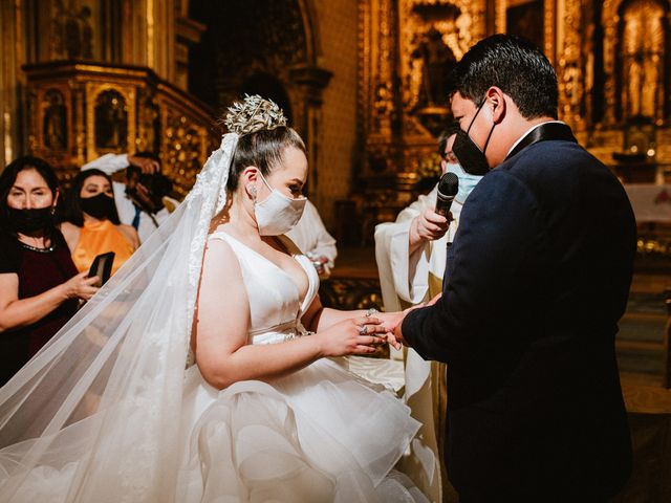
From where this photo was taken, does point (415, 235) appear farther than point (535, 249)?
Yes

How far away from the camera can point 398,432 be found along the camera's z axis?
89.1 inches

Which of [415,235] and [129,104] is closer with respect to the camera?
[415,235]

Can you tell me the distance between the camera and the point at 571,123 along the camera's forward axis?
39.4 ft

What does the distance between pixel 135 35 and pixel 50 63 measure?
1.98 meters

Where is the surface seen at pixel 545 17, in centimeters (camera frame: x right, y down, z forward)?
(367, -409, 1222)

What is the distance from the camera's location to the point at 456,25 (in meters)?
13.0

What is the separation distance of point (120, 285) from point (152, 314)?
20cm

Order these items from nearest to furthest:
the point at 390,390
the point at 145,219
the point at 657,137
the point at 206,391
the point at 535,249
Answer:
the point at 535,249 → the point at 206,391 → the point at 390,390 → the point at 145,219 → the point at 657,137

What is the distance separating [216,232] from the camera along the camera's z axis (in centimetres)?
233

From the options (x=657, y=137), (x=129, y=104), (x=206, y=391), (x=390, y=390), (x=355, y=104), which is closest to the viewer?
(x=206, y=391)

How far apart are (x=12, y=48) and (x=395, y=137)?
7.47 m

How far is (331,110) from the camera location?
42.8 feet

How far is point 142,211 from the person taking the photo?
5.61 metres

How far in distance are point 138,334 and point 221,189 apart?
546mm

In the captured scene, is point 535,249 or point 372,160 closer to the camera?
point 535,249

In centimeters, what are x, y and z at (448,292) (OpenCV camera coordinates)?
(27, 10, 167)

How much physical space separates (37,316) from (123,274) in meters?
0.73

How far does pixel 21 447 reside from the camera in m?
2.23

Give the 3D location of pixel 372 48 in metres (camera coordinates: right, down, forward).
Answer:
(0.71, -3.88, 13.39)

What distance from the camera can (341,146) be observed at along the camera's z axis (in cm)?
1335

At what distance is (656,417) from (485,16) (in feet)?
36.5

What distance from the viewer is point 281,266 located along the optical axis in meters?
2.46
